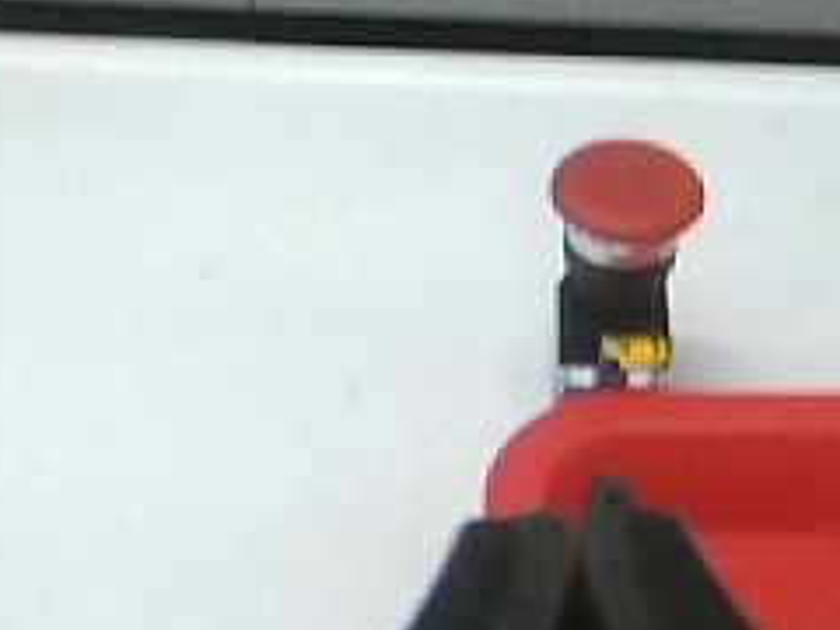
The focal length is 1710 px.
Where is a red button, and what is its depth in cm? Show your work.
Pixel: (621, 187)
Edges: (551, 192), (701, 192)
Size in pixels = 701 - 551 = 150 px
Actual size: about 3.7 cm
Depth = focal length * actual size / size in pixels = 1710 * 3.7 / 150 = 42.2 cm
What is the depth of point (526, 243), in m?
0.516
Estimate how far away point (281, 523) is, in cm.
42.7
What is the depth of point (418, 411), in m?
0.459
